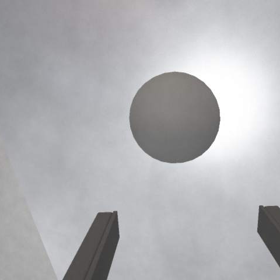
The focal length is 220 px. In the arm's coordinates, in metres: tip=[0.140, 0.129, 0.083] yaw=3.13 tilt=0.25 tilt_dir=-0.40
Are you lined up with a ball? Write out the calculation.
Ball: at (174, 117)
Going straight down, the gripper lands at: (202, 170)
Offset right in the image ≈ -0.012 m
Offset up in the image ≈ 0.051 m
Image right, in the arm's axes = (cos(yaw), sin(yaw)) = (cos(3.13), sin(3.13)) = (-1.000, 0.012)
Image up, in the arm's axes = (-sin(yaw), cos(yaw)) = (-0.012, -1.000)
Move = offset right · image right + offset up · image up = -0.012 · (-1.000, 0.012) + 0.051 · (-0.012, -1.000) = (0.011, -0.051) m
Target = tip + move = (0.140, 0.129) + (0.011, -0.051) = (0.151, 0.078) m
Length of the move = √(0.011² + (-0.051)²) = 0.052 m
Lined up (within 0.02 m)? 0.052 ≥ 0.02, so no
